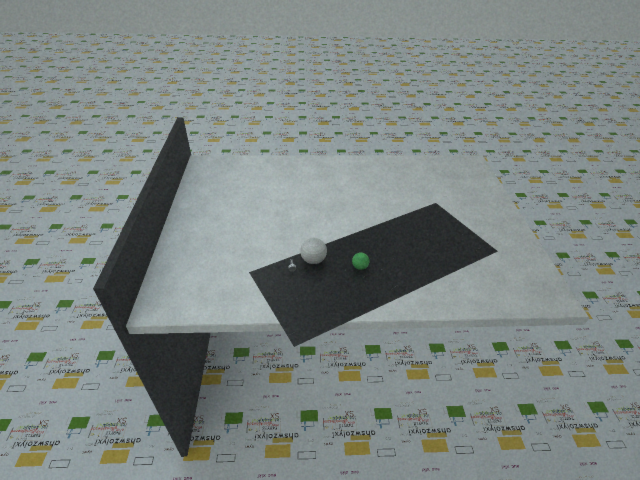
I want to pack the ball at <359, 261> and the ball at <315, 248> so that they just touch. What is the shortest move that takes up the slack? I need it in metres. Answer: 0.066
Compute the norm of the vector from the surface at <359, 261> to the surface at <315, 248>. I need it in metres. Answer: 0.112
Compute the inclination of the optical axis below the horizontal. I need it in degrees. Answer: 42
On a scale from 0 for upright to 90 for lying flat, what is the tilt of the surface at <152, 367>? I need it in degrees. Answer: 0
